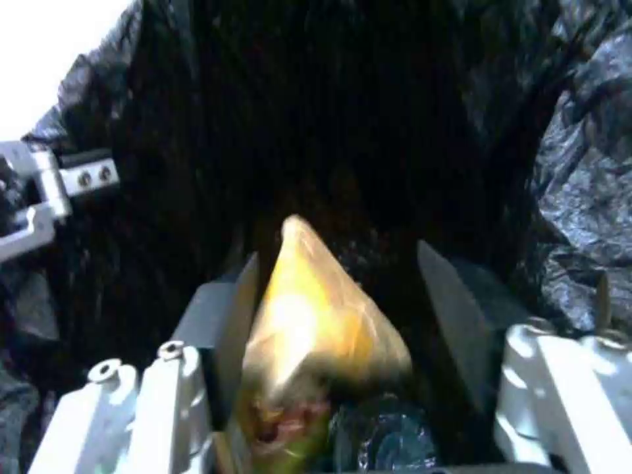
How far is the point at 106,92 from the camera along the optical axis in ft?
0.65

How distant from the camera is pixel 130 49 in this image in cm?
19.9

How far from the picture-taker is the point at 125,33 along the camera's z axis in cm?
19.6

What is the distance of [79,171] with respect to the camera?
0.18 metres

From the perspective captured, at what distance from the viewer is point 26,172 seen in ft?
0.53

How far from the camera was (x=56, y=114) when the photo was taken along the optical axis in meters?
0.18

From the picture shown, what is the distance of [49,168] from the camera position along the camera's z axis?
16.6 cm
